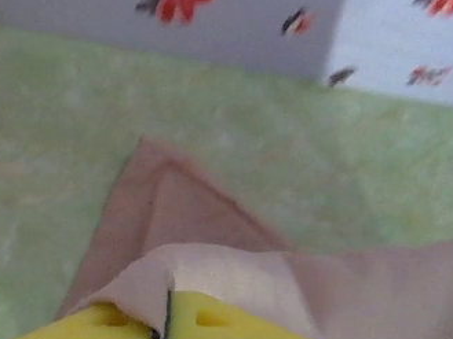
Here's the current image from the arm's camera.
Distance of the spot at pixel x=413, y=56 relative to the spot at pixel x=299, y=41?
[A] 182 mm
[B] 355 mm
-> [A]
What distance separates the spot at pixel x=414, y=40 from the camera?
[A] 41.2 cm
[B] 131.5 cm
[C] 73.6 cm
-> [C]
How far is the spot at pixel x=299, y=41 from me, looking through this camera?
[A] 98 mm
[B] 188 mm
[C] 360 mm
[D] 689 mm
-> [D]
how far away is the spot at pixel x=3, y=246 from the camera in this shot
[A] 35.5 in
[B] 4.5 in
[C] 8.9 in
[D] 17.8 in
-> [D]
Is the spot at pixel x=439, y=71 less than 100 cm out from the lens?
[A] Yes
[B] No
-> [A]
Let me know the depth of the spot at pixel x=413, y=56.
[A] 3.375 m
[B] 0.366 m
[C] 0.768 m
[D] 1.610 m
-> [C]
